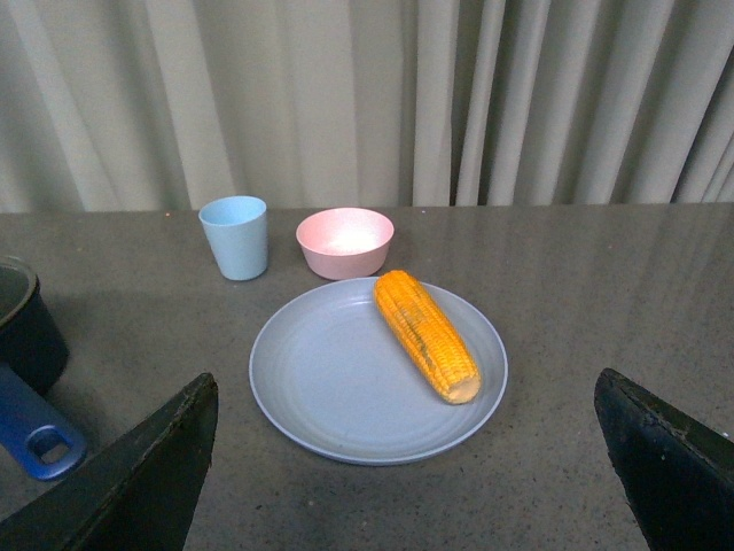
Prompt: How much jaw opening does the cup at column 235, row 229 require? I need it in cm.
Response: 6.5 cm.

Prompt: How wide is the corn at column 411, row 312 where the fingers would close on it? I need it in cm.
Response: 4.6 cm.

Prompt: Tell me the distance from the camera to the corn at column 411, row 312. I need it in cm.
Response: 42.0 cm.

